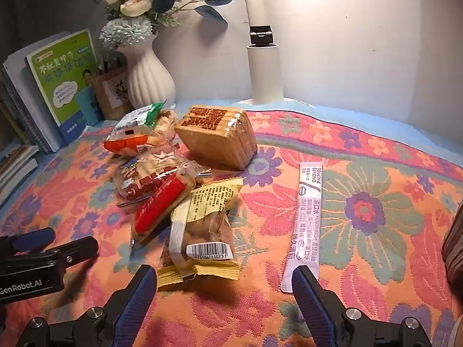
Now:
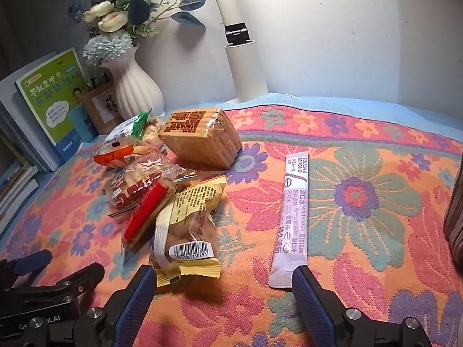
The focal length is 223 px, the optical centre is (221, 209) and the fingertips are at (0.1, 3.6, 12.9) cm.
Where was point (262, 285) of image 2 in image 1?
[274, 289]
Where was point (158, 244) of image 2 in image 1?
[174, 240]
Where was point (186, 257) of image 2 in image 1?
[204, 257]
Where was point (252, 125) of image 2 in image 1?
[268, 129]
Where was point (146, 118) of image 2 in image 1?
[159, 108]
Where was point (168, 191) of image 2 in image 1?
[186, 188]
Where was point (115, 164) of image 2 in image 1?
[126, 152]
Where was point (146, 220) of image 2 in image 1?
[160, 214]
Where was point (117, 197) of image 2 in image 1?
[129, 187]
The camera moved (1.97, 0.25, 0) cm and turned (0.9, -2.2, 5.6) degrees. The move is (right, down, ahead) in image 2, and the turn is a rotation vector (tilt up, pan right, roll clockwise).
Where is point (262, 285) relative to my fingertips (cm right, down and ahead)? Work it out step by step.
Same point in image 1: (274, 289)
Lens distortion: too large to triangulate
Depth ≈ 13.9 cm
Right of the camera ≈ 2.7 cm
Down from the camera ≈ 5.0 cm
Offset = (right, down, depth) − fingertips = (2.7, 5.0, 13.9) − (0.1, 3.6, 12.9) = (2.6, 1.4, 1.0) cm
Between the fingers? maybe
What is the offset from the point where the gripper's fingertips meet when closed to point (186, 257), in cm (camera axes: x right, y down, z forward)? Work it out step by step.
Same point in image 1: (204, 257)
Lens distortion: small
Corrected for the turn = (204, 257) rotated by (-0.9, 2.2, -5.6) degrees = (217, 262)
Parallax in x = 217 − 186 = 31 px
Pixels from centre = 217 − 221 = -4 px
Depth = (focal length × move right − pixels from centre × move ahead) / parallax = (223 × 1.97 − (-4) × 0) / 31 = (439.31 − 0) / 31 = 439.31 / 31 = 14.2 cm
Right of the camera = (x − centre x) × depth / focal length = (186 − 221) × 14.2 / 223 = -2.2 cm
Down from the camera = (y − centre y) × depth / focal length = (257 − 209) × 14.2 / 223 = 3.1 cm
Offset = (right, down, depth) − fingertips = (-2.2, 3.1, 14.2) − (0.1, 3.6, 12.9) = (-2.3, -0.5, 1.3) cm
Between the fingers? maybe
